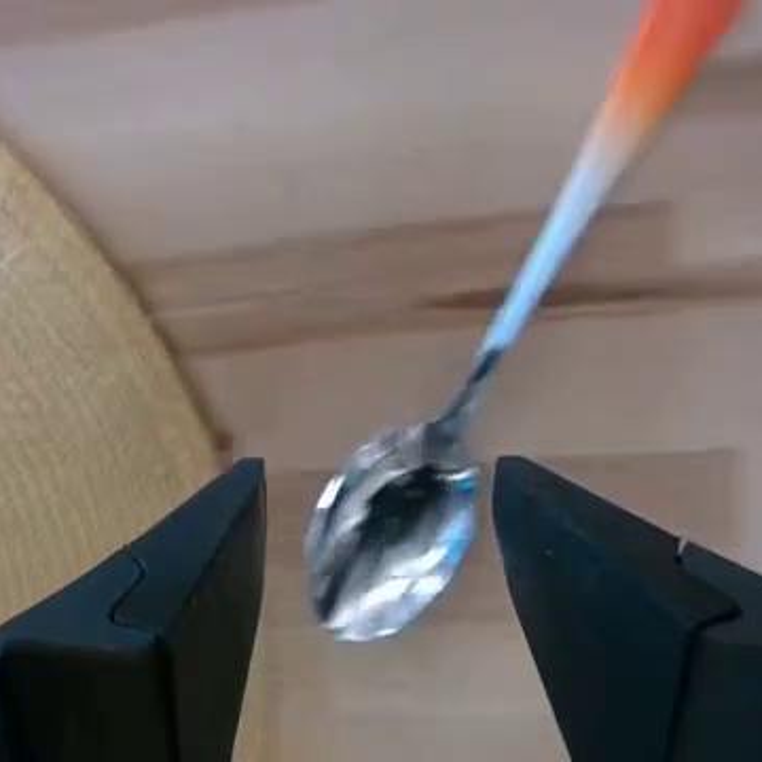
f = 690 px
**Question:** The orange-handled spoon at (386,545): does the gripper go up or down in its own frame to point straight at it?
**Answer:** down

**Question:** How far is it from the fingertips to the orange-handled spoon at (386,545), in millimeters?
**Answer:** 73

